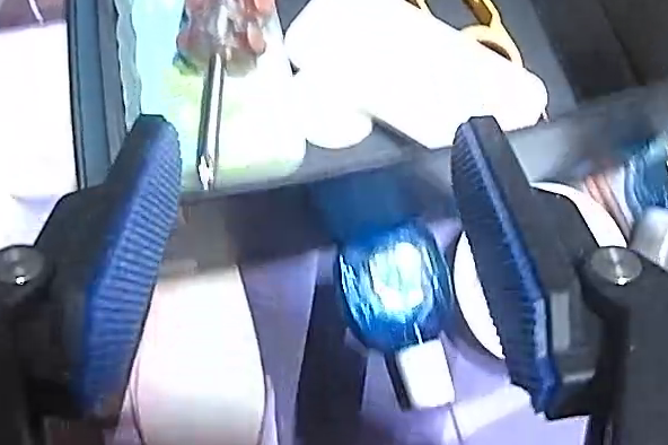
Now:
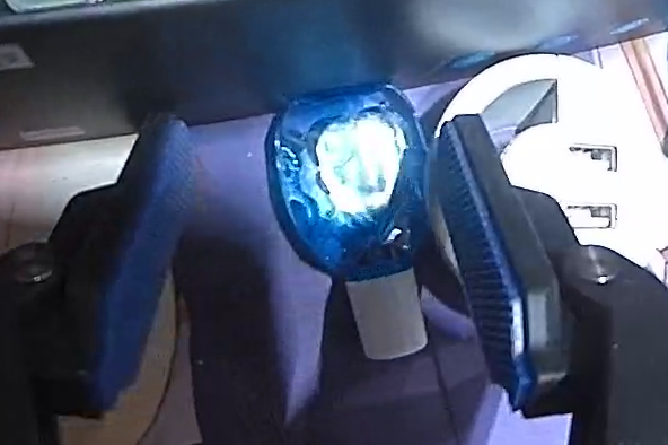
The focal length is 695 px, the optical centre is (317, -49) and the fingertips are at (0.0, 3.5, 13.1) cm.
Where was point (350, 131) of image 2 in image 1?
[391, 253]
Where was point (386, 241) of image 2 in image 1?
[422, 325]
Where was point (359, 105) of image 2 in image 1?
[397, 236]
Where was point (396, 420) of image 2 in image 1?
out of view
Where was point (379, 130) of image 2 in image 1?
[411, 251]
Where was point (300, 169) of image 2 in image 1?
[359, 283]
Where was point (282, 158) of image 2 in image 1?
[346, 276]
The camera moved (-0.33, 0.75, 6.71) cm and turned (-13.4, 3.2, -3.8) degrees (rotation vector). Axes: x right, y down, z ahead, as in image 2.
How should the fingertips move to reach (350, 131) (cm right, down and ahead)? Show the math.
In image 1: (391, 253)
Lens distortion: too large to triangulate
Depth by eye ~ 12.9 cm
Right of the camera = (x - centre x) * depth / focal length = (350 - 317) * 12.9 / 695 = 0.6 cm
Down from the camera = (y - centre y) * depth / focal length = (131 - (-49)) * 12.9 / 695 = 3.3 cm
From the fingertips = (right, down, depth) - fingertips = (0.6, 3.3, 12.9) - (0.0, 3.5, 13.1) = (0.6, -0.2, -0.2) cm
Between the fingers? yes
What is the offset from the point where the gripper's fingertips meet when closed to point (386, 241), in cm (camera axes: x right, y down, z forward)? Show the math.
In image 1: (422, 325)
Lens distortion: too large to triangulate
Depth by eye ~ 12.3 cm
Right of the camera ~ 1.3 cm
Down from the camera ~ 5.5 cm
From the fingertips = (right, down, depth) - fingertips = (1.3, 5.5, 12.3) - (0.0, 3.5, 13.1) = (1.3, 2.0, -0.8) cm
Between the fingers? maybe
